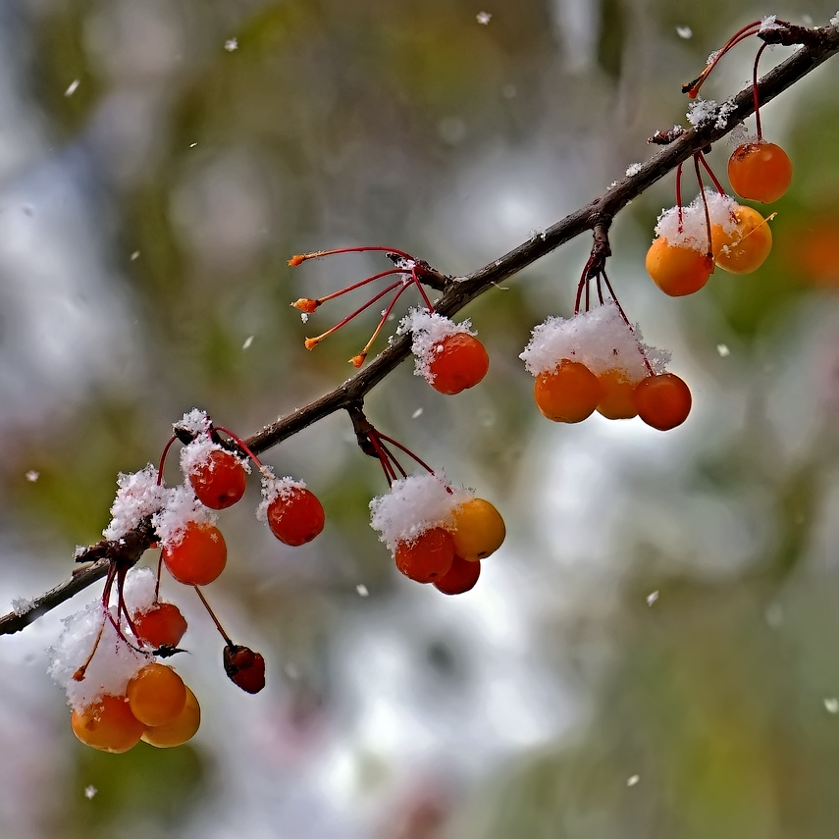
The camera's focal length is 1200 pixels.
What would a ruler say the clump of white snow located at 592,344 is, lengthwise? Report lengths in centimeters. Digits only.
2.2

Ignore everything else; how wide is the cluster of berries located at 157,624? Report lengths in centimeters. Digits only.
2.8

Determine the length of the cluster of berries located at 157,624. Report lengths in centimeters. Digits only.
5.3

